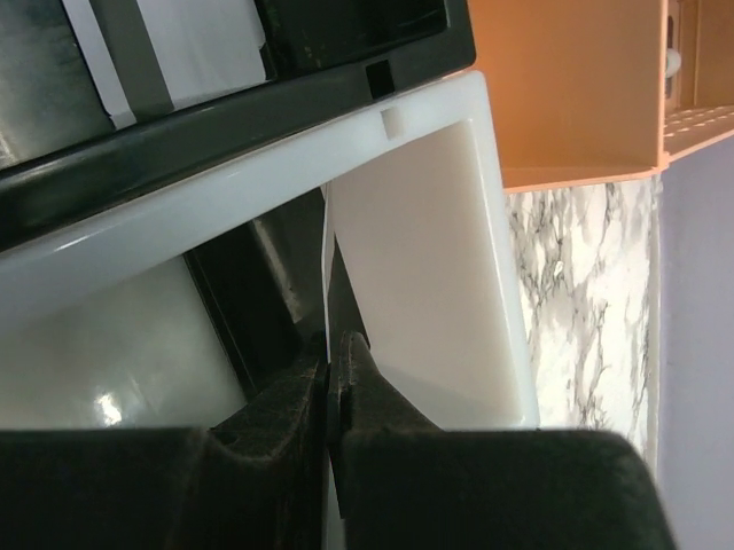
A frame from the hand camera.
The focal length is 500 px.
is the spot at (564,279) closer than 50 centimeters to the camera Yes.
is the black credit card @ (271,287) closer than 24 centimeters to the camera Yes.
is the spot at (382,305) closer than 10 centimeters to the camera No.
